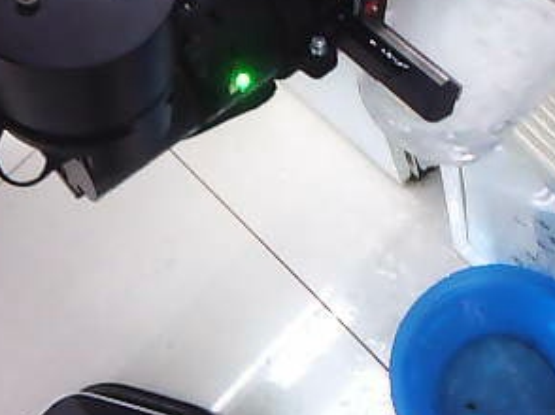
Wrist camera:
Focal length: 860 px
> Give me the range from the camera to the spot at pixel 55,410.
I'd estimate 43.0 in.
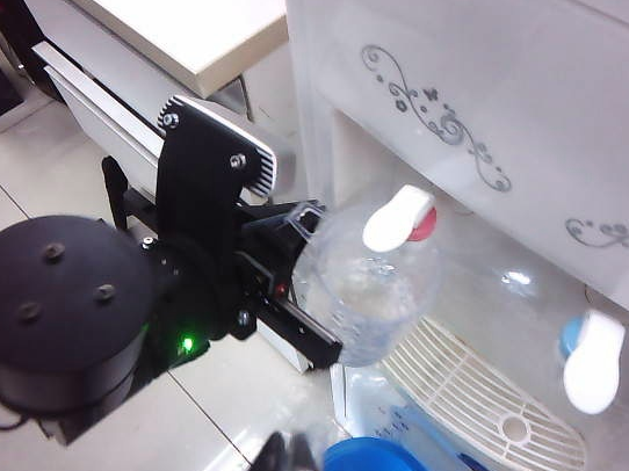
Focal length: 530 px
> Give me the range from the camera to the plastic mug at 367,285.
I'd estimate 11.3 in.
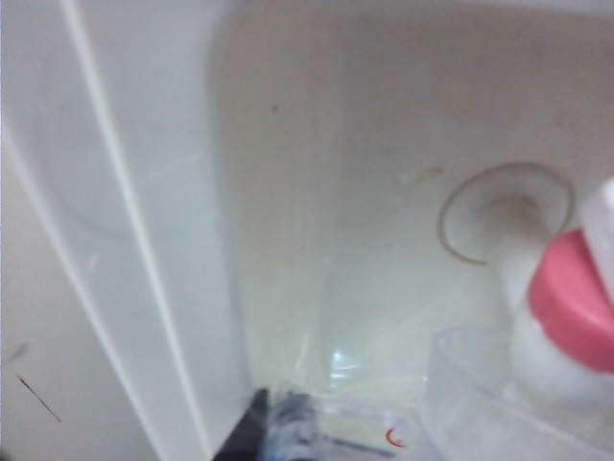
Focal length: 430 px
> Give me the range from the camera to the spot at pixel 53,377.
I'd estimate 7.9 in.
